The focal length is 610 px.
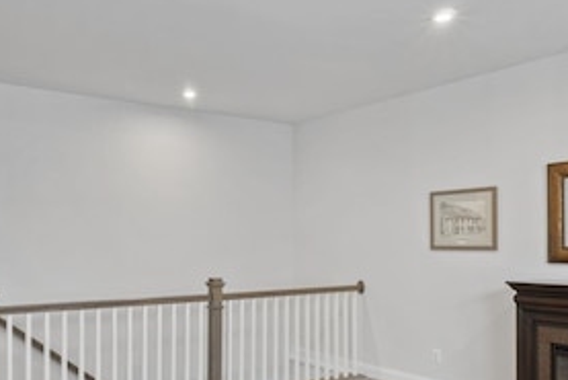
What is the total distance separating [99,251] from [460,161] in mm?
3269

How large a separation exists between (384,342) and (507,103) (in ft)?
7.65

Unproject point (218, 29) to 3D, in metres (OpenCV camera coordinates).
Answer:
(-0.43, -1.01, 4.00)

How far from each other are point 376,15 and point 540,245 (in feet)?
7.01

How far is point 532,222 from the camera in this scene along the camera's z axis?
4701mm

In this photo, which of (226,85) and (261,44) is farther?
(226,85)

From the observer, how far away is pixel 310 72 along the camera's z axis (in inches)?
197

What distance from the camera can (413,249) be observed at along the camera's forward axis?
5507 mm

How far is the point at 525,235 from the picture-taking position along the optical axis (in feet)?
15.5

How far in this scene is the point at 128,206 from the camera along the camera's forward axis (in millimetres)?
5718

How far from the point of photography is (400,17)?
385 cm

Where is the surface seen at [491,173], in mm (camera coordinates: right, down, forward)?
(1621, -110, 4999)

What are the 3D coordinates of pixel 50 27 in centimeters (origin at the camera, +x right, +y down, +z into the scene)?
(-149, -101, 386)

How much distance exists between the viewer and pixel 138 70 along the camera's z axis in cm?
485

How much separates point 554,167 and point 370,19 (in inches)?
70.8

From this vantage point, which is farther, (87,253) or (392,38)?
(87,253)

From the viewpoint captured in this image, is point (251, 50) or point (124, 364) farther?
point (124, 364)

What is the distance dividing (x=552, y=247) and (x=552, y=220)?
0.63ft

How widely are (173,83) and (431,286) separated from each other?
282 cm

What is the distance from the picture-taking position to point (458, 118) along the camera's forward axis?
527cm

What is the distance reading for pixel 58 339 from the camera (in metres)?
5.09

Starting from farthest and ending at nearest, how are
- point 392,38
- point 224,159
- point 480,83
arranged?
point 224,159 > point 480,83 > point 392,38

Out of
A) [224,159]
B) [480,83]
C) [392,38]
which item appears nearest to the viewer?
[392,38]
